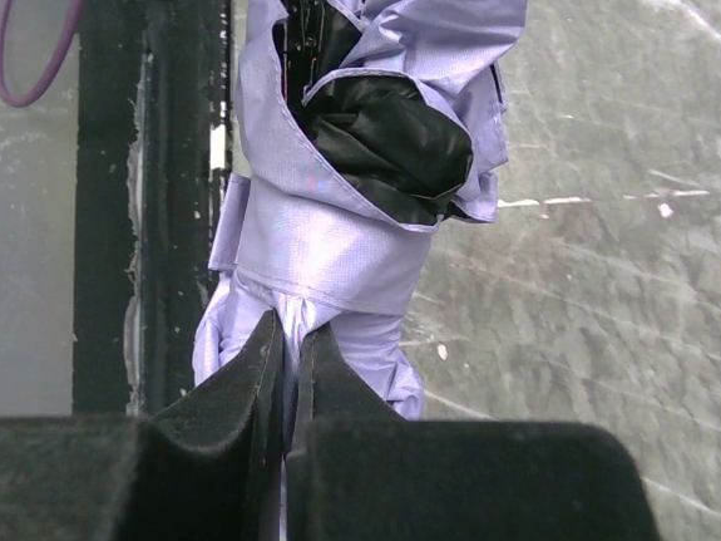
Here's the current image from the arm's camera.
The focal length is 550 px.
The distance from the camera to the spot at pixel (60, 182) comes out to 38.3 centimetres.
Of the spot at pixel (286, 255) and the spot at pixel (153, 165), the lower depth value goes to the spot at pixel (286, 255).
A straight line from the umbrella fabric seen at (329, 230) to the spot at pixel (685, 219) would be 25.3 centimetres long.
The vector from the spot at pixel (286, 255) to the spot at pixel (300, 289) has a length of 0.9 centimetres.
